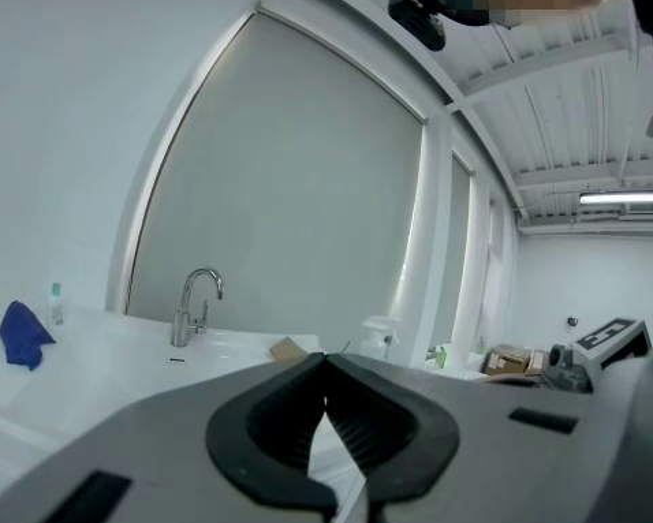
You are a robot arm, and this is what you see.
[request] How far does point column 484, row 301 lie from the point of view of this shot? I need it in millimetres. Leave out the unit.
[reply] 2404
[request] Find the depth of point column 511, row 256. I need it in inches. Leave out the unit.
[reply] 103.6
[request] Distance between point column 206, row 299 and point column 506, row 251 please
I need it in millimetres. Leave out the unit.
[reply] 3488
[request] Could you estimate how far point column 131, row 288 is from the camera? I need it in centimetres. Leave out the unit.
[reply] 60.5
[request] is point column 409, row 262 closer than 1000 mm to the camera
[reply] No
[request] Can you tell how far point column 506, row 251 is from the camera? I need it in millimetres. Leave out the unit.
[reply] 2411
